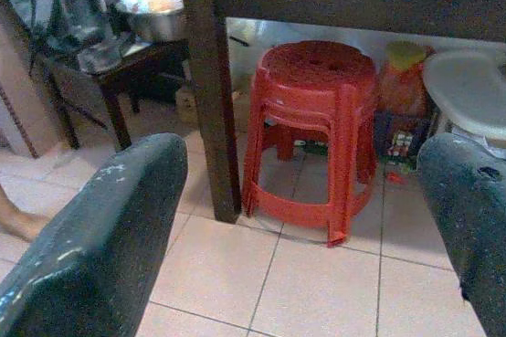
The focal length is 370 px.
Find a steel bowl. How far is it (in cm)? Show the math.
Location: (155, 26)
Edges: (149, 41), (152, 12)
Span in pixels = √((152 - 149)² + (41 - 12)²) = 29 px
Physical span ≈ 8.5 cm
Distance from the camera = focal length · physical span / span in pixels = 370 · 8.5 / 29 = 108.4 cm
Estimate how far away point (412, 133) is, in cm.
121.8
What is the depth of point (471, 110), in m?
1.01
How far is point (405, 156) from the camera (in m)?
1.28
